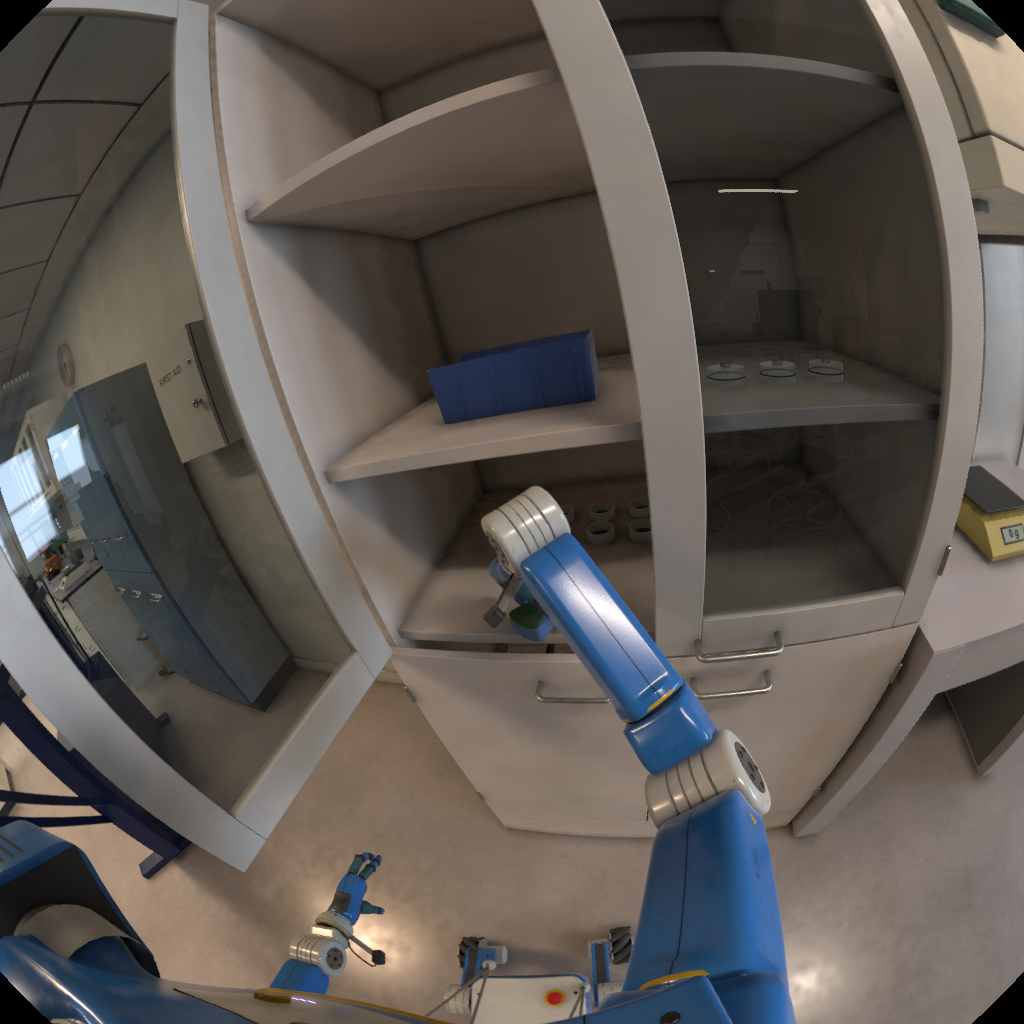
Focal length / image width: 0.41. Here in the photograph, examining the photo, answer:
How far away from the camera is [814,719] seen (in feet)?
1.832

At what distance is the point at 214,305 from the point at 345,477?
309 mm

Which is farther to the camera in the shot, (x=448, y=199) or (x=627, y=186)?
(x=448, y=199)

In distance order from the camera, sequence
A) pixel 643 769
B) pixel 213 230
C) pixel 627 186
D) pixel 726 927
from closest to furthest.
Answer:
1. pixel 726 927
2. pixel 627 186
3. pixel 213 230
4. pixel 643 769

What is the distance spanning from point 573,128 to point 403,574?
2.605ft

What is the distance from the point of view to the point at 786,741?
1.978ft

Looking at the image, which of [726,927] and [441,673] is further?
[441,673]

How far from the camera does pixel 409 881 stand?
0.957 m

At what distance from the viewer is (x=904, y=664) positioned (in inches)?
18.03

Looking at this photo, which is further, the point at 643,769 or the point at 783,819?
the point at 783,819

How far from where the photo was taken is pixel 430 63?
0.569 m

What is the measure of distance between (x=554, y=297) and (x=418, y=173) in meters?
0.478

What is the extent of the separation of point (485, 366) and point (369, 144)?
0.346 m

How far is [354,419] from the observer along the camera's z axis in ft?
2.148

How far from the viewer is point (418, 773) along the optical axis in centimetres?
136.7

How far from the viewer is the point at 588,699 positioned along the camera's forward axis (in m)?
0.578

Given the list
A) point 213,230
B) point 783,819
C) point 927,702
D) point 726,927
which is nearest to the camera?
point 726,927

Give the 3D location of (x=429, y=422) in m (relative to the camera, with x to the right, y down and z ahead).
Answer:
(-0.138, -0.150, 0.675)

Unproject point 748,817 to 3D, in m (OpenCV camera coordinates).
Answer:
(0.173, 0.224, 0.211)

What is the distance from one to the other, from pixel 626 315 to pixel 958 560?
857 mm

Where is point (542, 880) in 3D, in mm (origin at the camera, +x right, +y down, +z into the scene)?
(94, 1131, 917)

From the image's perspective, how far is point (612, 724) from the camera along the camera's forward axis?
0.660 metres

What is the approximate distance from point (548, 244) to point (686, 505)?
2.367 ft
